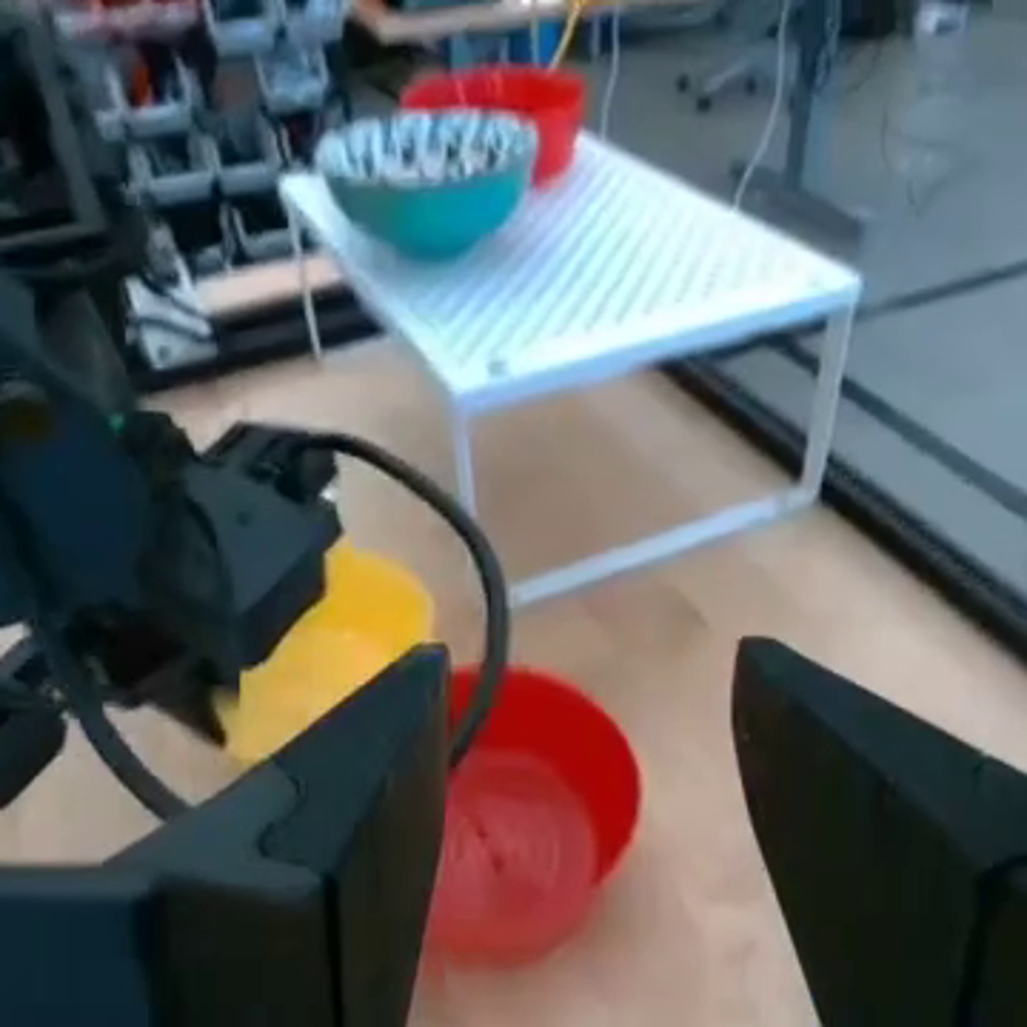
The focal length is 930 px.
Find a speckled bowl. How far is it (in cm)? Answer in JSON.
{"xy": [417, 189], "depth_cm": 44.9}
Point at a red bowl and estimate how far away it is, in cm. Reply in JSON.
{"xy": [543, 788], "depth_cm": 39.0}
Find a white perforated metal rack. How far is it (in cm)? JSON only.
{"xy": [626, 275], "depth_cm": 47.2}
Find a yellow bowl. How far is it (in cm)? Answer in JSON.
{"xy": [366, 583], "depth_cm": 41.4}
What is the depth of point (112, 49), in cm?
201.6
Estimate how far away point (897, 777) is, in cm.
7.0
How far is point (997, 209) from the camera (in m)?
2.995
